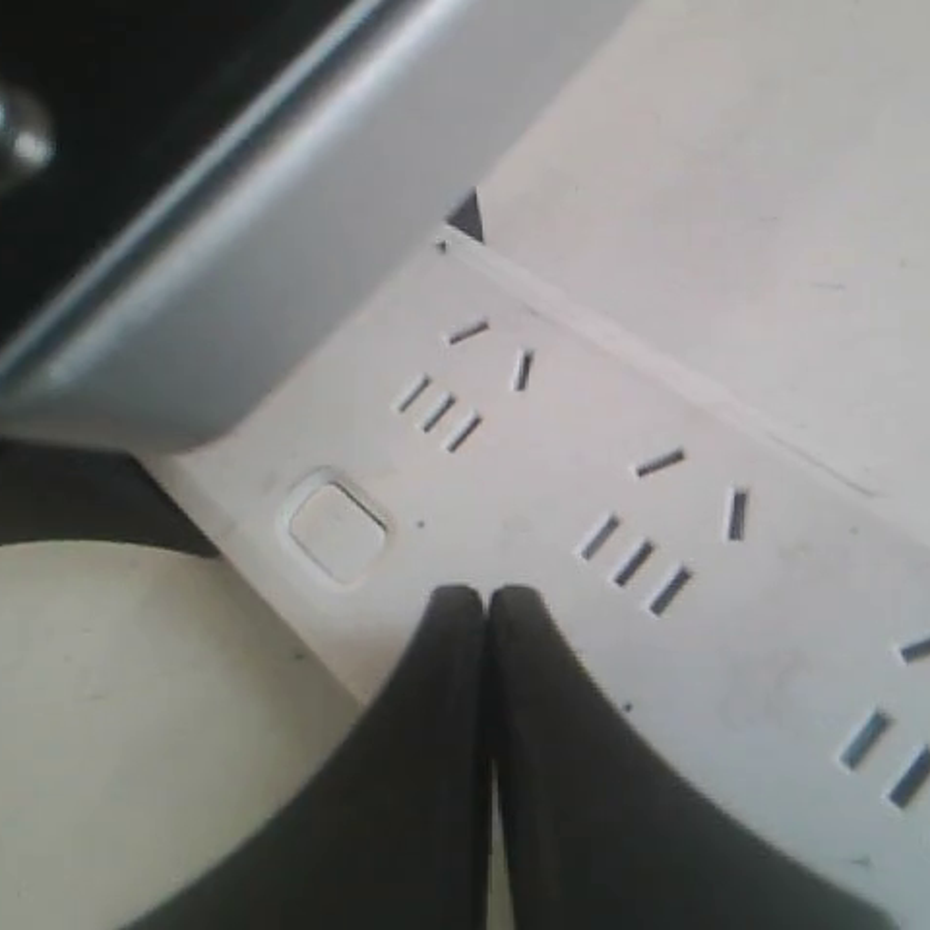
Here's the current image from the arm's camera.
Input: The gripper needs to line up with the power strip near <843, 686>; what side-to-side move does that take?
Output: 0.045 m right
